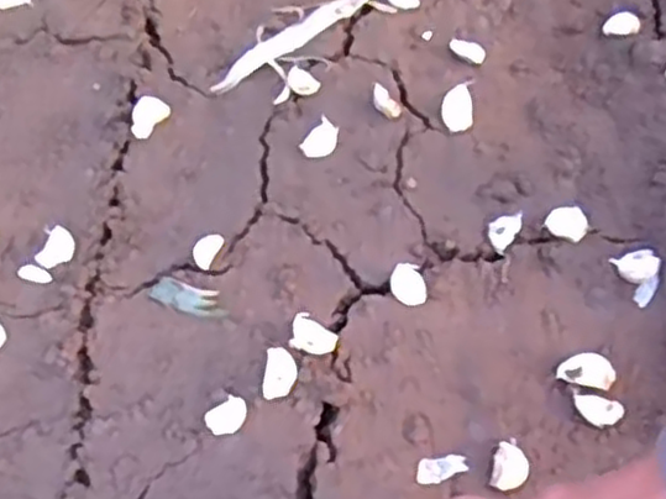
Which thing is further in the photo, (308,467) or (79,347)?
(79,347)

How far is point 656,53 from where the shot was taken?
2.622 ft

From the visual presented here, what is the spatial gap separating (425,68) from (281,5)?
6.52 inches

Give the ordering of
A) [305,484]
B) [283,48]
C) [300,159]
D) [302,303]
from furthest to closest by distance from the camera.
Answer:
[283,48] → [300,159] → [302,303] → [305,484]

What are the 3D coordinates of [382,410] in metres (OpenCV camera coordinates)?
(0.036, 0.118, 0.640)

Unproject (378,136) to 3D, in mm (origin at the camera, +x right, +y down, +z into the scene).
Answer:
(40, -98, 761)

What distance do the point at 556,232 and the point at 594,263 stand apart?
0.128 ft

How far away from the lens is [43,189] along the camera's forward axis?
76.9cm

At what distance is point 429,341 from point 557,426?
111 mm

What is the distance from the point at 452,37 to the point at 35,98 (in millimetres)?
401

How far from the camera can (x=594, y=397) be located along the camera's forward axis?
639 millimetres

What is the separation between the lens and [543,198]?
73.0 cm

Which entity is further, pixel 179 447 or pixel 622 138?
pixel 622 138

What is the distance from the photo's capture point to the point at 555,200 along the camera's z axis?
2.403 feet

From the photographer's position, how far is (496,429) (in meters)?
0.635

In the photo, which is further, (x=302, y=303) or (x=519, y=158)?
(x=519, y=158)

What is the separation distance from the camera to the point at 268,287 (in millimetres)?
683

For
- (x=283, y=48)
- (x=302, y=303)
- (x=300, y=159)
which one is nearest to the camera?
(x=302, y=303)

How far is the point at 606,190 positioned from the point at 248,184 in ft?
0.999

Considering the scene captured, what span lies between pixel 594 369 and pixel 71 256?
16.83 inches

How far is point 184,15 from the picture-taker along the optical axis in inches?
34.26

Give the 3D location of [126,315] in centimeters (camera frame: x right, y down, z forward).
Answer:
(-16.4, 5.3, 69.4)

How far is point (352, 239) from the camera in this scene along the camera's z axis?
2.320 ft
